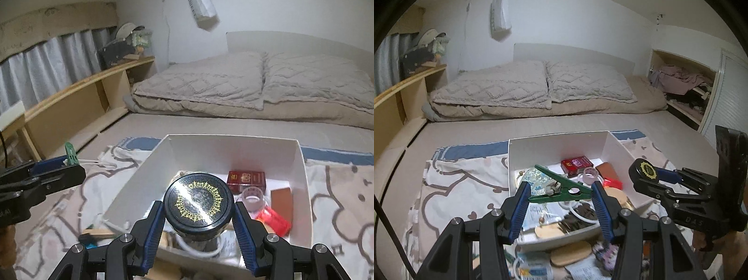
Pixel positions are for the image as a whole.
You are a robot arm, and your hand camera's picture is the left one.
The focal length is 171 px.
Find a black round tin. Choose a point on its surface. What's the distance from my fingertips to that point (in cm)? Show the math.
Where the fingertips would meet: pixel (201, 208), depth: about 12.9 cm
Black round tin: pixel (198, 202), depth: about 10.9 cm
Forward = object depth - fingertip depth = 10.9 - 12.9 = -2.0 cm
Right of the fingertips: about -0.2 cm
Down from the fingertips: about -1.0 cm
Total distance = sqrt(forward^2 + right^2 + down^2) = sqrt((-2.0)^2 + (-0.2)^2 + (-1.0)^2) = 2.2 cm
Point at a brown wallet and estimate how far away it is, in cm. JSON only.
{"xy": [281, 202], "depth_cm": 30.6}
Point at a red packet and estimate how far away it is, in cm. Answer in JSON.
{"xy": [246, 179], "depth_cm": 36.7}
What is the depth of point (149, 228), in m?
0.085
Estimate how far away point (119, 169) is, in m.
0.505
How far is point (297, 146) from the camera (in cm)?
30.3
